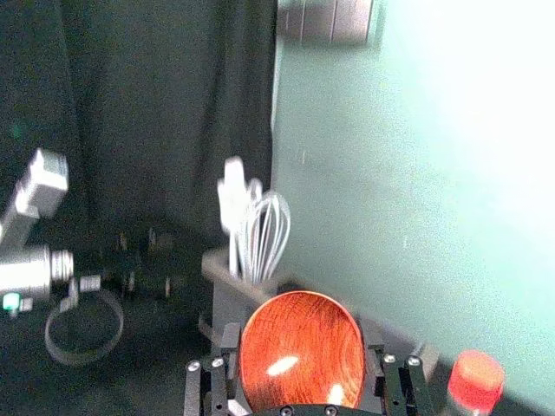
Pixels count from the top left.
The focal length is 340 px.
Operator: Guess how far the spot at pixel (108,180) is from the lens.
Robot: 80.5 cm
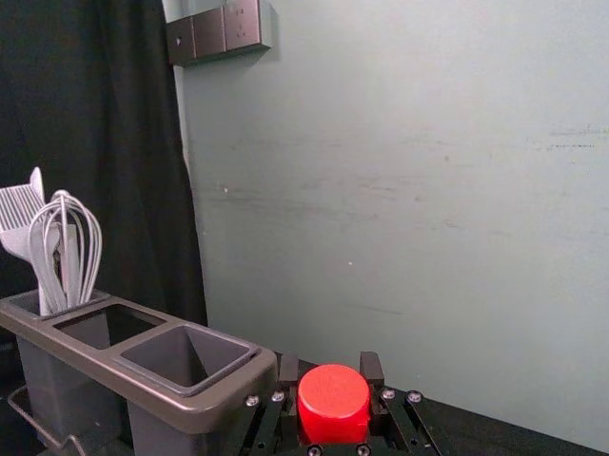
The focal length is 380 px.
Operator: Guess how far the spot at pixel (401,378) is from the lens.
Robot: 74.4 cm
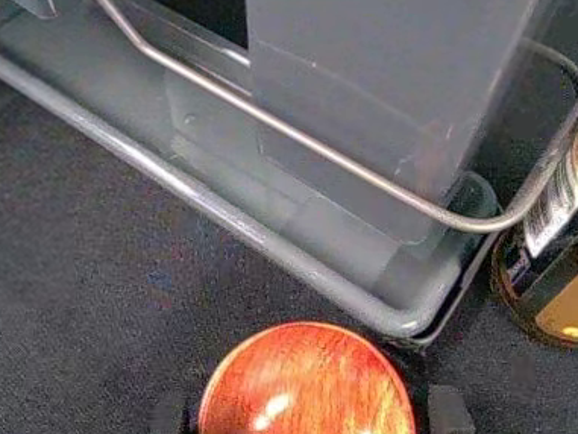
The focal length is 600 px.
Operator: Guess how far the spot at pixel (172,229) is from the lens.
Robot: 21.5 cm
